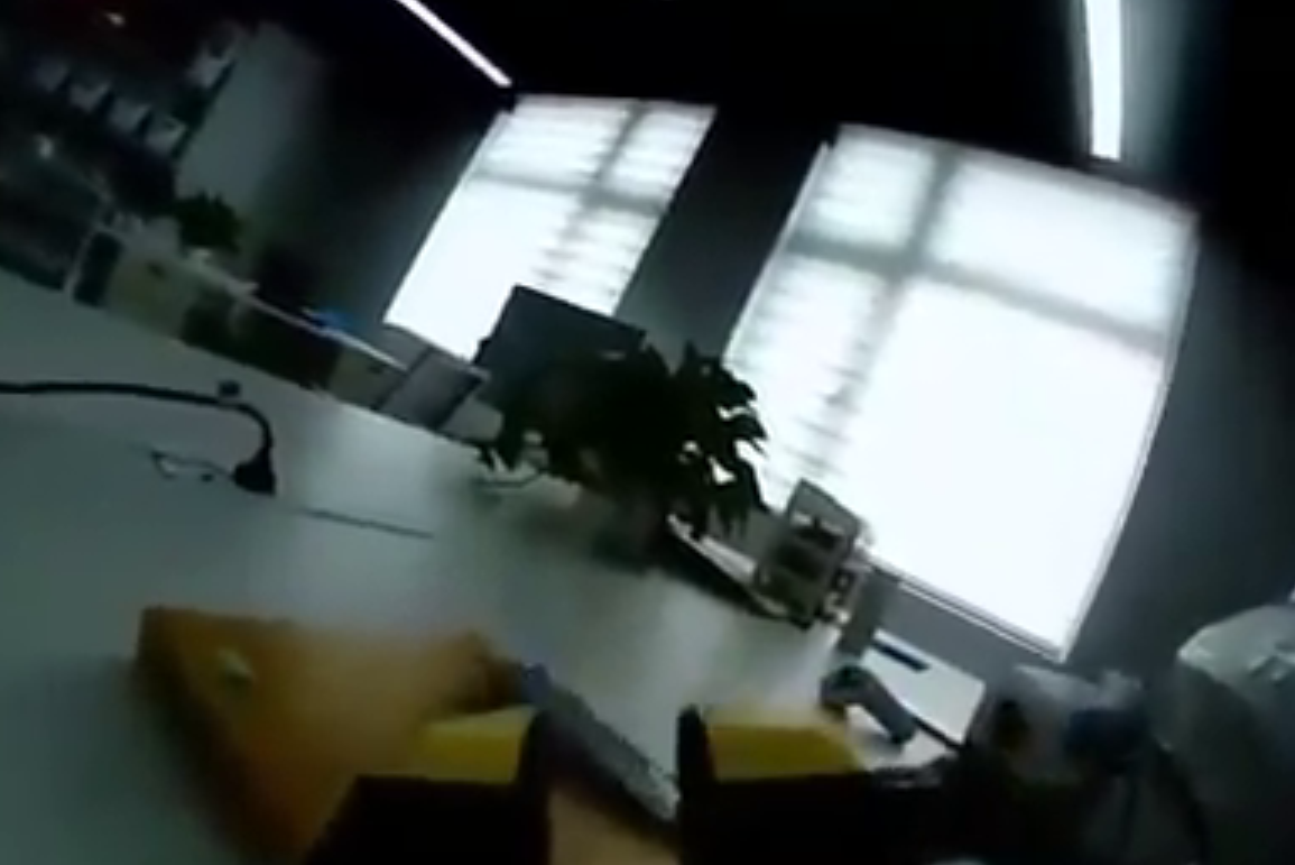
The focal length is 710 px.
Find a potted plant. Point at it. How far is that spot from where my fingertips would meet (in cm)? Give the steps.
Where the fingertips would meet: at (570, 687), depth: about 12.4 cm
Potted plant: at (654, 435), depth: about 117.5 cm
Ahead = object depth - fingertip depth = 117.5 - 12.4 = 105.1 cm
Right of the fingertips: about 11.9 cm
Down from the fingertips: about -1.5 cm
Total distance = sqrt(ahead^2 + right^2 + down^2) = sqrt(105.1^2 + 11.9^2 + (-1.5)^2) = 105.8 cm
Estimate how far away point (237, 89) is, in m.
4.30
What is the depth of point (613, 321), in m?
3.31
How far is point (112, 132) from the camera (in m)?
3.79
